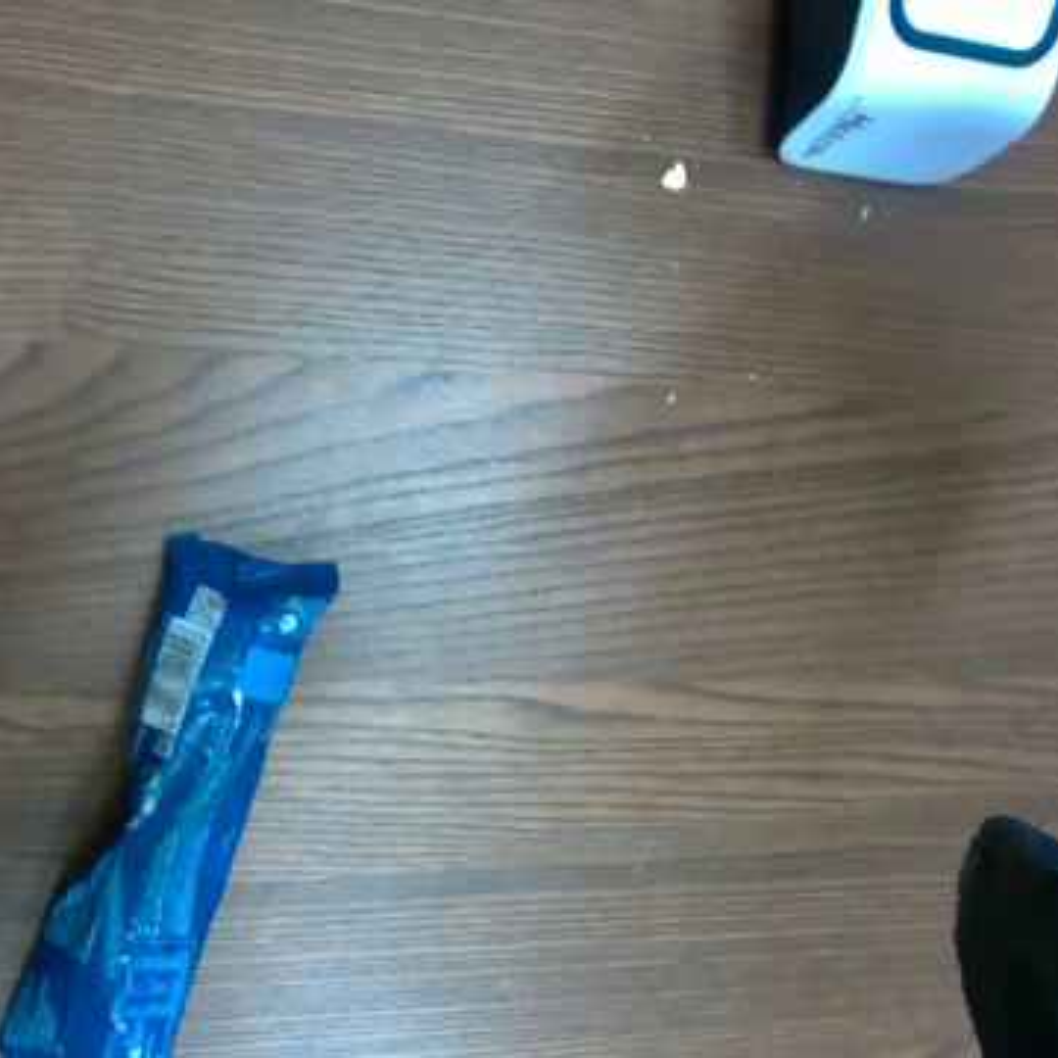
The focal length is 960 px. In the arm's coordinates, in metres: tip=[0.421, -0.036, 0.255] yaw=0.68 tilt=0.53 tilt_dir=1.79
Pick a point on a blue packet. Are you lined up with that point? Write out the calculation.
Blue packet: at (107, 980)
Going straight down, the gripper lands at: (273, 639)
Gap right in the picture ~ -0.052 m
Gap up in the picture ~ -0.112 m
Picture right, in the arm's axes = (cos(yaw), sin(yaw)) = (cos(0.68), sin(0.68)) = (0.778, 0.629)
Picture up, in the arm's axes = (-sin(yaw), cos(yaw)) = (-0.629, 0.778)
Move = gap right * picture right + gap up * picture up = -0.052 * (0.778, 0.629) + (-0.112) * (-0.629, 0.778) = (0.030, -0.120) m
Goal = tip + move = (0.421, -0.036) + (0.030, -0.120) = (0.451, -0.156) m
Distance to move = sqrt(0.030**2 + (-0.120)**2) = 0.124 m
Lined up (within 0.02 m)? 0.124 >= 0.02, so no
